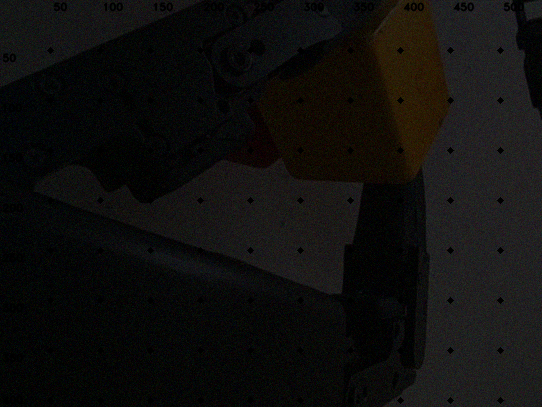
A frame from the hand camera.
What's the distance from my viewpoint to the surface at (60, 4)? approx. 7 inches
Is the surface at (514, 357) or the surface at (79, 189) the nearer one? the surface at (79, 189)
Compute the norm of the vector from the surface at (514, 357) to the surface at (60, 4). approx. 22 inches
